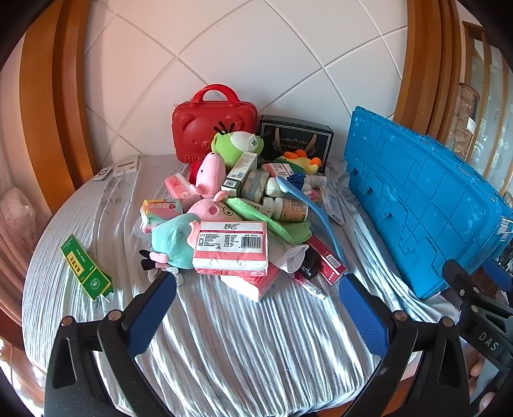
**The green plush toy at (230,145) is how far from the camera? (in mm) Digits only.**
471

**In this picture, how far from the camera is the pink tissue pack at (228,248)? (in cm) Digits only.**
31.9

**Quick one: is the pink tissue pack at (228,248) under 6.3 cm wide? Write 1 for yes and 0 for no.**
0

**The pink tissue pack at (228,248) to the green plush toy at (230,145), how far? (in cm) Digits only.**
27.7

